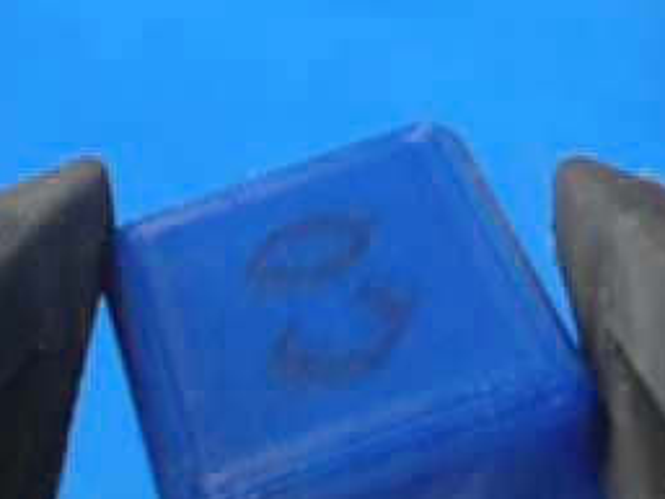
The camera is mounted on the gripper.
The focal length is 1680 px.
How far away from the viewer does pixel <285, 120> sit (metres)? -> 0.502 m
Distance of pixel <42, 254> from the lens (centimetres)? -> 12.9 cm
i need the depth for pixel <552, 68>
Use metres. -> 0.537 m
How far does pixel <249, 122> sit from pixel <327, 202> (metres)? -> 0.356 m
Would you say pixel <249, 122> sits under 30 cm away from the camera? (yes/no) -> No
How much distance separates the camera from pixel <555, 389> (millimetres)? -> 130 mm
